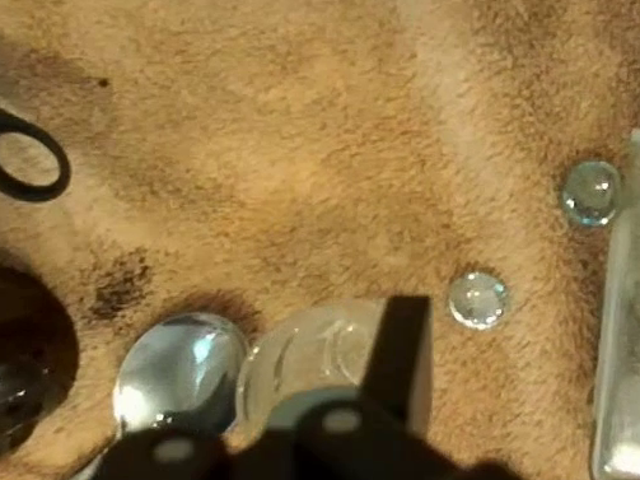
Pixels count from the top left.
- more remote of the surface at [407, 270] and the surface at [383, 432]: the surface at [407, 270]
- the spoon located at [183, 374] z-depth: 32.4 centimetres
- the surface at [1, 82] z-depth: 34.9 centimetres
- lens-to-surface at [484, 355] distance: 30.8 centimetres
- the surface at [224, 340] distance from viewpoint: 31.5 centimetres
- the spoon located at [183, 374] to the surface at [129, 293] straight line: 4.1 centimetres
